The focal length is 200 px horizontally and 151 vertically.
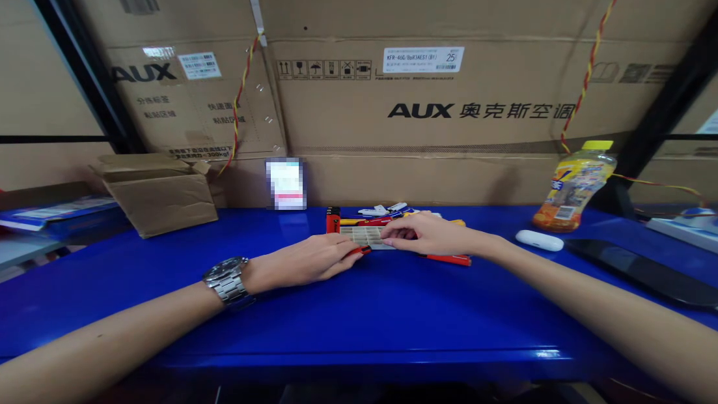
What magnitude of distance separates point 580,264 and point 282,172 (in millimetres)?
596

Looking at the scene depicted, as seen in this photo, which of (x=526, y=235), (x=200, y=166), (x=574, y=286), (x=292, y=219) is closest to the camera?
(x=574, y=286)

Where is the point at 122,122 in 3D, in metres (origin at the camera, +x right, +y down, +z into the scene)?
(-0.489, -0.218, 0.394)

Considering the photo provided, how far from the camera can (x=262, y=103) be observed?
1.308 feet

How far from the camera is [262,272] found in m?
0.212

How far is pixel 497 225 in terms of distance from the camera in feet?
1.466

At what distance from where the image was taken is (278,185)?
0.505 meters

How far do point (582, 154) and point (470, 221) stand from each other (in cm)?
24.2

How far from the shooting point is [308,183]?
1.633ft

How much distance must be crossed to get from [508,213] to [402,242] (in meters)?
0.392

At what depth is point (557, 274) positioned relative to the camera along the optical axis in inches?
8.04

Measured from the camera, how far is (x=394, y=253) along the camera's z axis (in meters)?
0.300

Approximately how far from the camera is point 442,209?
55.1 centimetres

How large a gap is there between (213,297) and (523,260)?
30.9 centimetres

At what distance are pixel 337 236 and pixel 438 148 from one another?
36.6 centimetres

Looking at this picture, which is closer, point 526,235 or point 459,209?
point 526,235

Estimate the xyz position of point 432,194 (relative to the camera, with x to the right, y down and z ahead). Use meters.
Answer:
(0.192, -0.026, 0.535)

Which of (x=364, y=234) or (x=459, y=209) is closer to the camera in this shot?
(x=364, y=234)

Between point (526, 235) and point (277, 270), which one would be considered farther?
point (526, 235)

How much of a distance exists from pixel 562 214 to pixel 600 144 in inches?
6.50

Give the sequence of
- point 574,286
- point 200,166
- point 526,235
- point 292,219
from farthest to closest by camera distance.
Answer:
point 292,219 > point 200,166 > point 526,235 > point 574,286

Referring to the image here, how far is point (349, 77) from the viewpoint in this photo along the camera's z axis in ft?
1.281

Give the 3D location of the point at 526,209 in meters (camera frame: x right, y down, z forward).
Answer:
(0.433, 0.025, 0.541)
